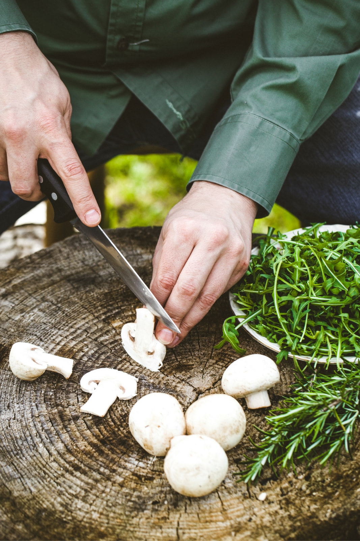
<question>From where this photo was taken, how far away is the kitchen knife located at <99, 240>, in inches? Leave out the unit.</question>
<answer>20.4</answer>
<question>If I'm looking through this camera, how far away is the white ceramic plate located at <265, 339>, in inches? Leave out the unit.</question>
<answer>19.6</answer>
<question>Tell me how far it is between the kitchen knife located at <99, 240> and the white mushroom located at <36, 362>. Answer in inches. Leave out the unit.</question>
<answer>5.0</answer>
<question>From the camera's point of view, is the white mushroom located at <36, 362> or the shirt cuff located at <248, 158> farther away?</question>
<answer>shirt cuff</answer>
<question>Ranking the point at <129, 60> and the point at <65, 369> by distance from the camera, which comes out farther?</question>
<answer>point at <129, 60></answer>
